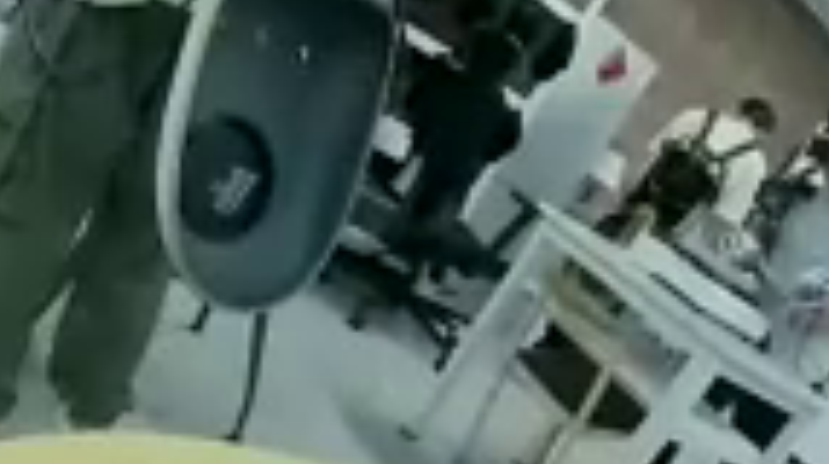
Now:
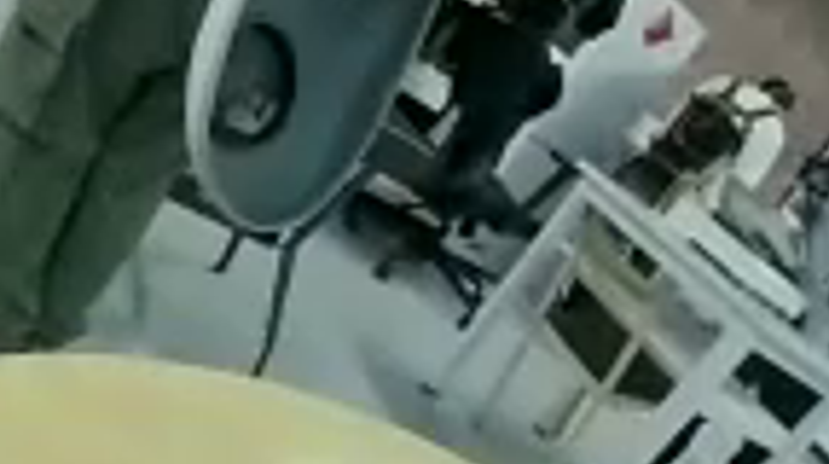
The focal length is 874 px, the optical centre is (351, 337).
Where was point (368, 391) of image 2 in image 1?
[348, 442]
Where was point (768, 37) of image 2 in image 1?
[718, 66]
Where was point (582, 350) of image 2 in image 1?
[555, 387]
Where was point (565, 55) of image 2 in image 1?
[521, 98]
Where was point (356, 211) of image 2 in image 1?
[332, 267]
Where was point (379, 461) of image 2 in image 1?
out of view
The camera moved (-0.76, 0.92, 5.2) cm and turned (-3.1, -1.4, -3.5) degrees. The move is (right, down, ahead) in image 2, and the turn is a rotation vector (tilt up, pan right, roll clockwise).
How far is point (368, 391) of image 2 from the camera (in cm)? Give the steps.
Same point in image 1: (348, 442)
Lens distortion: small
Corrected for the turn = (348, 442) rotated by (3.1, 1.4, 3.5) degrees = (364, 395)
Disparity in x = 364 - 368 = -4 px, too small to triangulate
Depth: about 224.3 cm
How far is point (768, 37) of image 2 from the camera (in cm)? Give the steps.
Same point in image 1: (718, 66)
Lens distortion: too large to triangulate
Depth: about 418.9 cm
